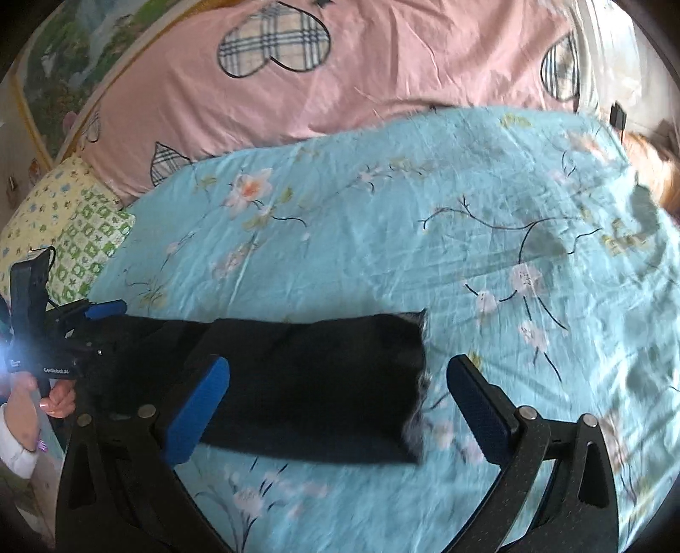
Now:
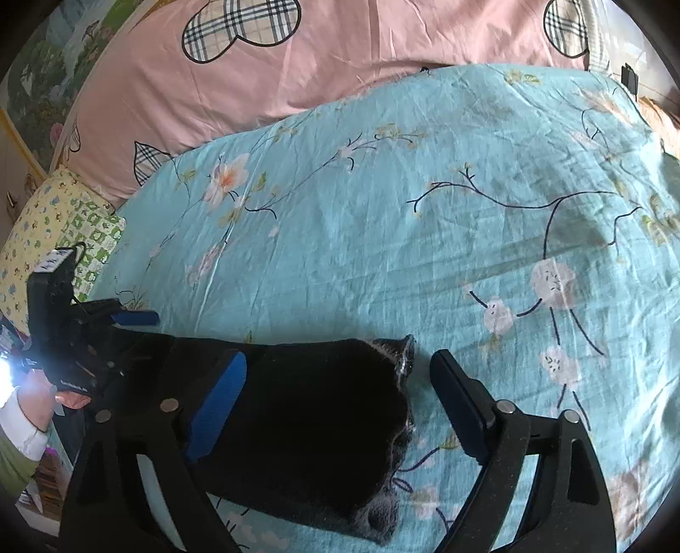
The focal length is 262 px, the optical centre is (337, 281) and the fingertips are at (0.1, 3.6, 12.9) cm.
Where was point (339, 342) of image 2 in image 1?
[370, 317]
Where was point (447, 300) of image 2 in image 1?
[449, 289]
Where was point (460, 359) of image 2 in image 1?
[460, 329]
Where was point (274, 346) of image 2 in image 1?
[311, 324]
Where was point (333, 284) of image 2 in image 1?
[362, 278]
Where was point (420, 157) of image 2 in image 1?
[427, 187]
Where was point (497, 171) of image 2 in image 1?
[487, 201]
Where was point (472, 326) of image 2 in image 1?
[468, 307]
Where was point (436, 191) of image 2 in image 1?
[440, 214]
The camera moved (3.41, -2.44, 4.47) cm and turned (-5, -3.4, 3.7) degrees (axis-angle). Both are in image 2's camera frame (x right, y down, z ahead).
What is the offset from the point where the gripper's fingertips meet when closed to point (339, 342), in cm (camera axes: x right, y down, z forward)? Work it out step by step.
Same point in image 1: (370, 317)
Lens distortion: small
Without the rotation = (370, 317) rotated by (5, 3.4, -3.7) degrees = (387, 291)
Shift in y = 291 - 342 = -51 px
Pixels from centre = 291 - 281 = 10 px
Depth = (focal length * move down - pixels from centre * move ahead) / shift = (262 * (-2.44) - 10 * 4.47) / (-51) = (-639.28 - 44.7) / (-51) = -683.98 / (-51) = 13.4 cm
Right of the camera = (x - centre x) * depth / focal length = (339 - 337) * 13.4 / 262 = 0.1 cm
Down from the camera = (y - centre y) * depth / focal length = (342 - 281) * 13.4 / 262 = 3.1 cm
Offset = (right, down, depth) - fingertips = (0.1, 3.1, 13.4) - (0.1, 3.6, 12.9) = (0.0, -0.5, 0.5) cm
Would the fingertips close on that exact spot? maybe
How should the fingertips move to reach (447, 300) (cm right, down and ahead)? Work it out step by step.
Same point in image 1: (449, 289)
Lens distortion: small
Without the rotation = (449, 289) rotated by (5, 3.4, -3.7) degrees = (468, 258)
Shift in y = 258 - 300 = -42 px
Pixels from centre = 258 - 281 = -23 px
Depth = (focal length * move down - pixels from centre * move ahead) / shift = (262 * (-2.44) - (-23) * 4.47) / (-42) = (-639.28 - (-102.81)) / (-42) = -536.47 / (-42) = 12.8 cm
Right of the camera ≈ 5.7 cm
Down from the camera ≈ 1.0 cm
Offset = (right, down, depth) - fingertips = (5.7, 1.0, 12.8) - (0.1, 3.6, 12.9) = (5.6, -2.6, -0.1) cm
Would the fingertips close on that exact spot? no
